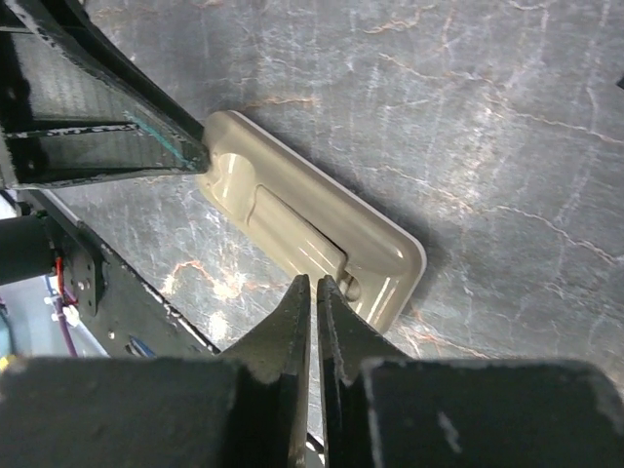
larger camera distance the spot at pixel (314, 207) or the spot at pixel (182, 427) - the spot at pixel (314, 207)
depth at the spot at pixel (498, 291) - 147 mm
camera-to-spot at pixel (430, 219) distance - 160 mm
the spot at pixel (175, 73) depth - 249 mm
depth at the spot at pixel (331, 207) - 169 mm
